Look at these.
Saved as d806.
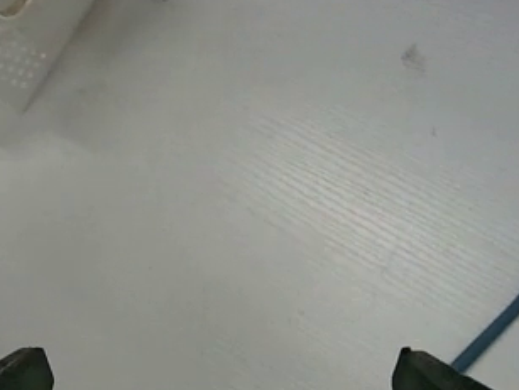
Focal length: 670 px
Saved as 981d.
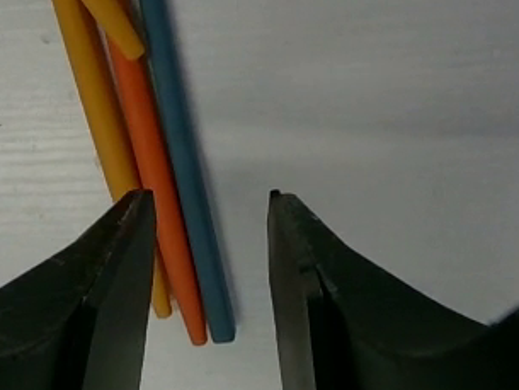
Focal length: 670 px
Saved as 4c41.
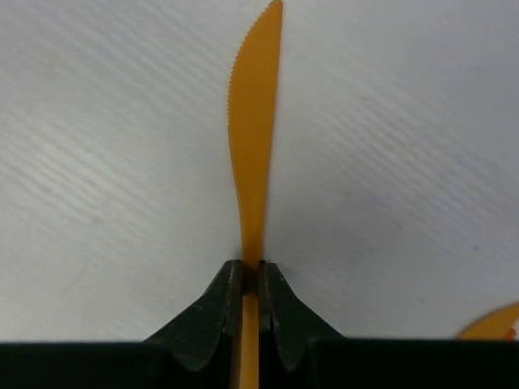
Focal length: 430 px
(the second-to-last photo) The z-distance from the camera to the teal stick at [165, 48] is 15.7 cm.
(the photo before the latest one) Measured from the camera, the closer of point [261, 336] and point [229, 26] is point [229, 26].
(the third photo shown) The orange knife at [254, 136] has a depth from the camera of 13.4 cm.
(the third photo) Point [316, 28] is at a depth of 12.5 cm.
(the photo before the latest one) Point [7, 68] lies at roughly 16.2 cm from the camera.
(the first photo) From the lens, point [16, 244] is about 46.6 cm away.
